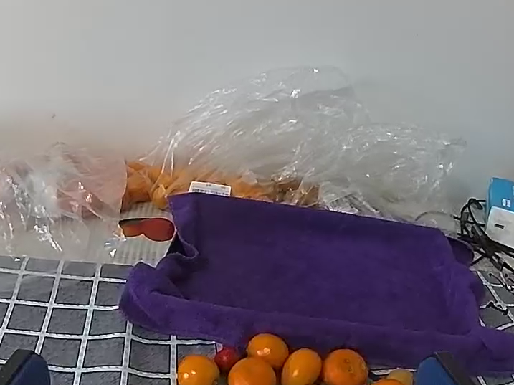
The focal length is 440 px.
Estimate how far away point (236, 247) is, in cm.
52.1
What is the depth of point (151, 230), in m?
0.550
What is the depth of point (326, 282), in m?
0.481
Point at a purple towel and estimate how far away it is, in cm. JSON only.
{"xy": [318, 279], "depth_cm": 48.5}
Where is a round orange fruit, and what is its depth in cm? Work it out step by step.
Pixel: (250, 379)
Opposite edges: (227, 380), (276, 380)
Apparent size = 276 - 227 = 49 px
True size ≈ 3.9 cm
Distance from the camera = focal length * true size / apparent size = 440 * 3.9 / 49 = 35.0 cm
